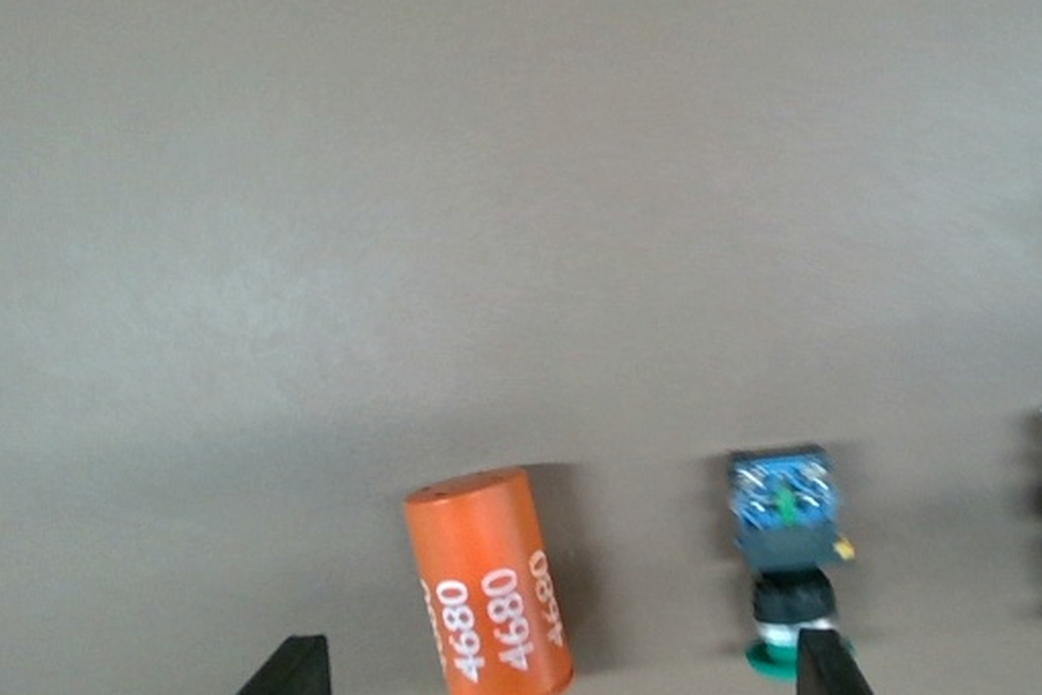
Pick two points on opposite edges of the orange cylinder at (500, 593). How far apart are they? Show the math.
True span ≈ 4.2 cm
Endpoints: (429, 611), (550, 582)
Span in the image = √((550 − 429)² + (611 − 582)²) = 124 px
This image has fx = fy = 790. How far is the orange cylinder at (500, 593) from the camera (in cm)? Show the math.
Distance from the camera = focal length × true span ÷ span in the image = 790 × 4.2 ÷ 124 = 26.8 cm
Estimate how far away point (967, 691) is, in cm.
29.4
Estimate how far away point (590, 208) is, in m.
0.297
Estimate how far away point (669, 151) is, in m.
0.294
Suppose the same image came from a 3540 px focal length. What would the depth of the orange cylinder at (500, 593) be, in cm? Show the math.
Distance from the camera = focal length × true span ÷ span in the image = 3540 × 4.2 ÷ 124 = 119.9 cm
